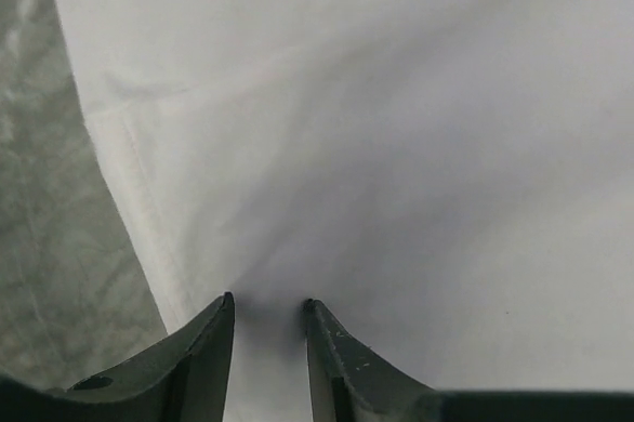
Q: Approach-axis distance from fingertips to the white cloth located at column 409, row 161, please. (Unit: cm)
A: 2.9
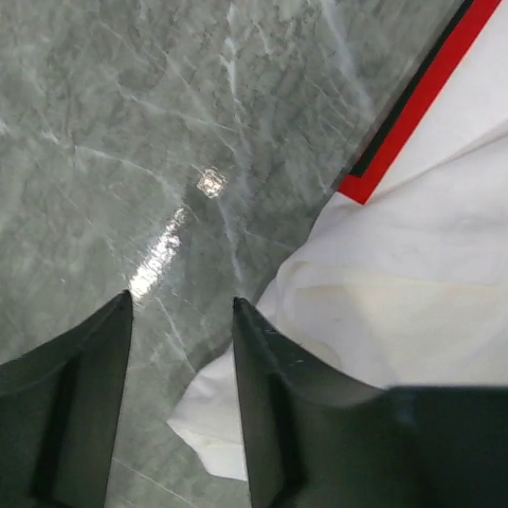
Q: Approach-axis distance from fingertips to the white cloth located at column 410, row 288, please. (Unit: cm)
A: 3.7
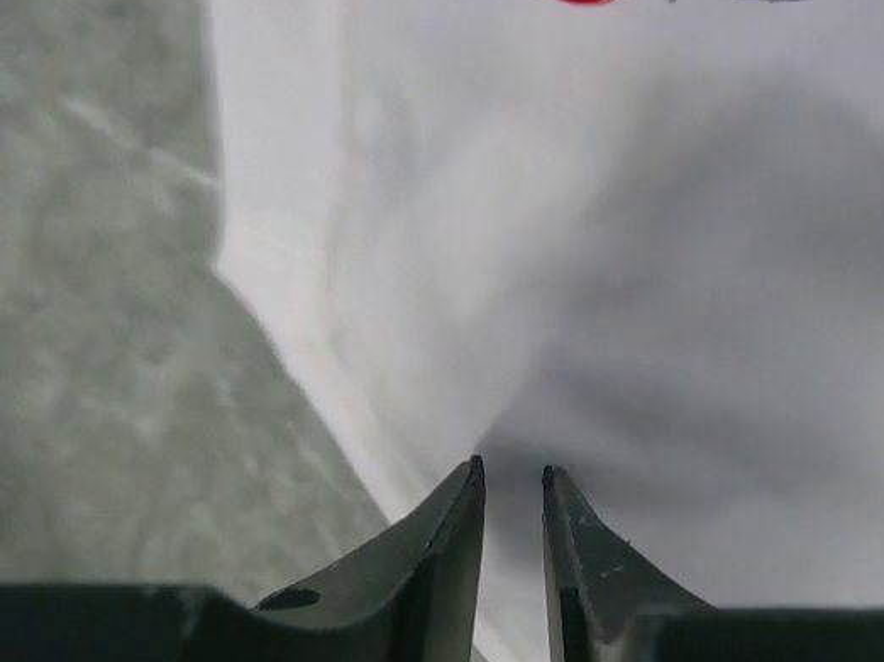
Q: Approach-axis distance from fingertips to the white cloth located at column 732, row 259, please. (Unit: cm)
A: 2.3
